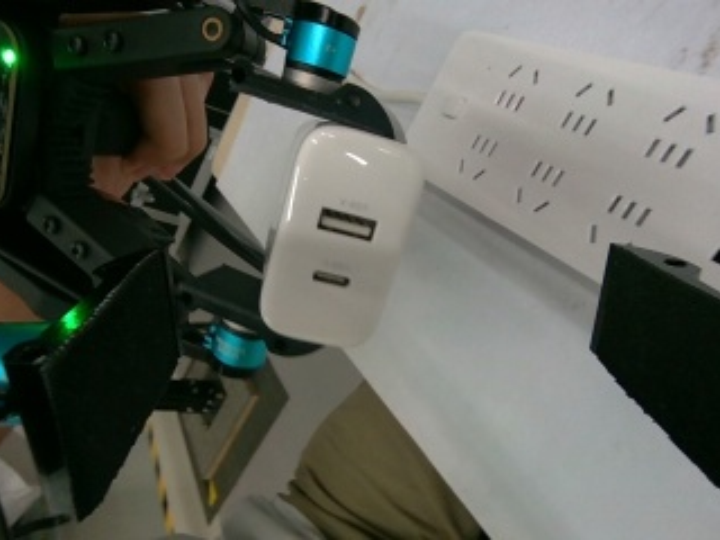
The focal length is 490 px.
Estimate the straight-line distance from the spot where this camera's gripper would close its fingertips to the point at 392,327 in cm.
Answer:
20.7

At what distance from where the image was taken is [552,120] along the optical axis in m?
0.233

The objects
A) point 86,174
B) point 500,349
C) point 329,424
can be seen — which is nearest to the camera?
point 86,174

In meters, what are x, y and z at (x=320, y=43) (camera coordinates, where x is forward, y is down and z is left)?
(0.113, -0.053, 0.009)

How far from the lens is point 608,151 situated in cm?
21.0

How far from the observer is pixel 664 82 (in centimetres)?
20.0

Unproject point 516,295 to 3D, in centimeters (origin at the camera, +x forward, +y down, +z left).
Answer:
(25.8, 1.3, -8.1)

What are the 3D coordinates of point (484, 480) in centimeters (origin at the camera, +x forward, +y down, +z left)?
(24.9, 10.6, -6.3)

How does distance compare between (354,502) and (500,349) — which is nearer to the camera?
(500,349)

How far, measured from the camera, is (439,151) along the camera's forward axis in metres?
0.280

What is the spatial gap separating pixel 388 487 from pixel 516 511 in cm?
26.3

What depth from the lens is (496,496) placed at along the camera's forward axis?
24.2 cm

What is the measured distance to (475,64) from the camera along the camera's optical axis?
274 millimetres

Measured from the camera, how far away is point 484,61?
27.0 cm

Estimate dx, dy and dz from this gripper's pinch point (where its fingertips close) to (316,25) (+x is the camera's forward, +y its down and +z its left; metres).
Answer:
(0.000, -0.063, 0.014)

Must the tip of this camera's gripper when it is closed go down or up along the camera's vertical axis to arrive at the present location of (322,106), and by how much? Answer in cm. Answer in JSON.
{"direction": "up", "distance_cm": 4.6}

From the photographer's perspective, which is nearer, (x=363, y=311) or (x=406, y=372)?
(x=363, y=311)

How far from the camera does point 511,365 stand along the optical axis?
0.252m

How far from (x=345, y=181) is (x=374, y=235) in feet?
0.044

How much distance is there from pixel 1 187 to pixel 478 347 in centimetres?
22.4

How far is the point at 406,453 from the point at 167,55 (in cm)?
43.4

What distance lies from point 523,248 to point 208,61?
0.636 ft

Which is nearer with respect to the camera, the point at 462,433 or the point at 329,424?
the point at 462,433

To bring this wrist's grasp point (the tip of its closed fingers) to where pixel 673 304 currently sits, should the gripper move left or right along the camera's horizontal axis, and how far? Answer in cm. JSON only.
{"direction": "right", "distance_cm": 4.9}

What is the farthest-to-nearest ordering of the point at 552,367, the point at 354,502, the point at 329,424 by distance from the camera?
1. the point at 329,424
2. the point at 354,502
3. the point at 552,367

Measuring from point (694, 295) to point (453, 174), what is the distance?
0.650 feet

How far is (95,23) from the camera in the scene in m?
0.119
